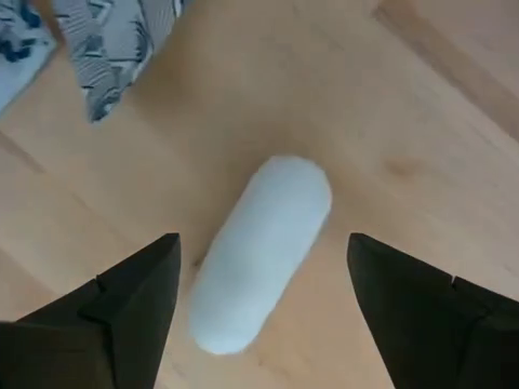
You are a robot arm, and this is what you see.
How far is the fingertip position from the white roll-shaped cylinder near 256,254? Approximately 0.023 m
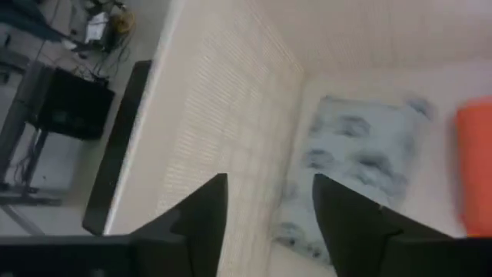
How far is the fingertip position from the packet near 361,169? Approximately 0.179 m
